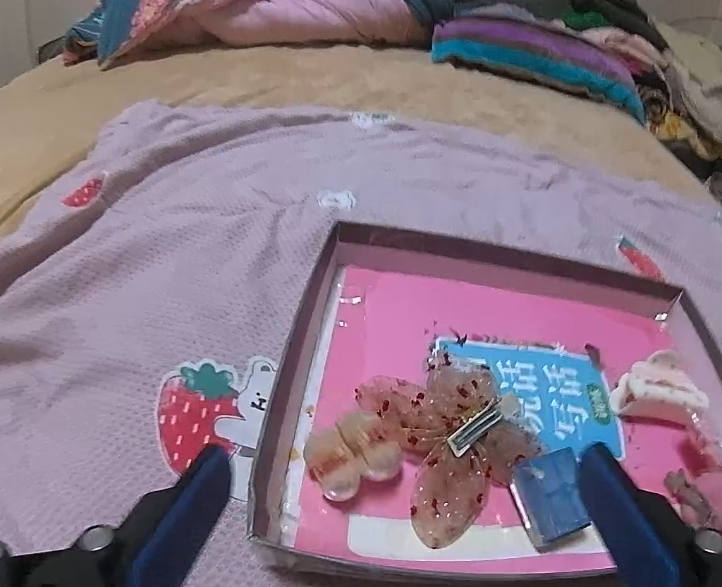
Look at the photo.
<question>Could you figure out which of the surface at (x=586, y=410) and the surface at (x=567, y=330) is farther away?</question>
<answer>The surface at (x=567, y=330) is the farther one.</answer>
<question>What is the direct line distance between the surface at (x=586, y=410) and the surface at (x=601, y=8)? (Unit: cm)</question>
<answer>Roughly 178.7 centimetres in a straight line.</answer>
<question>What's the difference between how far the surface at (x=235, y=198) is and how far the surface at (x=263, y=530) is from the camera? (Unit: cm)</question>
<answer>Roughly 21.1 centimetres farther from the camera.</answer>
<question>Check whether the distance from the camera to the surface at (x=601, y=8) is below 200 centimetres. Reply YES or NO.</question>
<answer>YES</answer>
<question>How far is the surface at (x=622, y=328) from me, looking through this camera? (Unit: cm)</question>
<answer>The surface at (x=622, y=328) sits about 30.5 centimetres away.</answer>
